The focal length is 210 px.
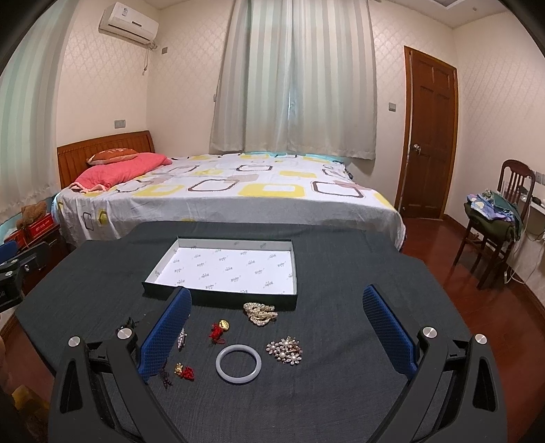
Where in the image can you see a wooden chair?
(484, 261)

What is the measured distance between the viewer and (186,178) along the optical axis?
3.737ft

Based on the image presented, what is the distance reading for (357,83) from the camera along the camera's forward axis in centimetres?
162.1

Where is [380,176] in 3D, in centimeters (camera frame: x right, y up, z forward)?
(113.8, 48.4, 202.3)

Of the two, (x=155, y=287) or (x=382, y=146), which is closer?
(x=155, y=287)

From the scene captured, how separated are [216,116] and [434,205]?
2679 millimetres

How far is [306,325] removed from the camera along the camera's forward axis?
337 millimetres

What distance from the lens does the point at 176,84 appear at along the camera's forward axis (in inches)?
71.40

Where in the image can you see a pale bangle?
(238, 364)

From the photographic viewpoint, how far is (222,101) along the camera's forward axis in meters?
1.823

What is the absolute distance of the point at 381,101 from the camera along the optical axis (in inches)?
66.78

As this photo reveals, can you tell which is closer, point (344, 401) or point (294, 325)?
point (344, 401)

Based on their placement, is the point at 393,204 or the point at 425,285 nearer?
the point at 425,285

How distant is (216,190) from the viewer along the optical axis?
0.868 m

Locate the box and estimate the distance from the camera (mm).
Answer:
[226,265], 495 mm

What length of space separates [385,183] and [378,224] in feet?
5.311

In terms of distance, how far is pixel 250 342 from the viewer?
0.303 metres

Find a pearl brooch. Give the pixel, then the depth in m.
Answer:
(285, 350), 0.281 m

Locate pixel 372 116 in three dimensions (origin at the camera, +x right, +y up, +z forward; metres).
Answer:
(0.965, 1.034, 1.738)

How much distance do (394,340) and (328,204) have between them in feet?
2.236

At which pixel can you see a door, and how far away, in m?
[430, 135], 1.715 m

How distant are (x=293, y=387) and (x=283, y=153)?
6.465ft
